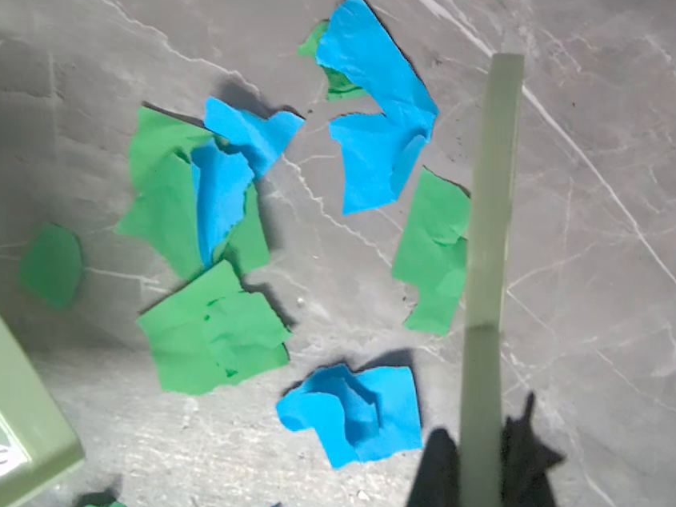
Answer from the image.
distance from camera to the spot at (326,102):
27.5 cm
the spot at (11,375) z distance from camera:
25.9 cm
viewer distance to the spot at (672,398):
26.6 cm
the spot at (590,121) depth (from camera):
25.1 cm
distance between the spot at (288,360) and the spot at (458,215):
10.9 cm
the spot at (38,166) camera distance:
30.5 cm
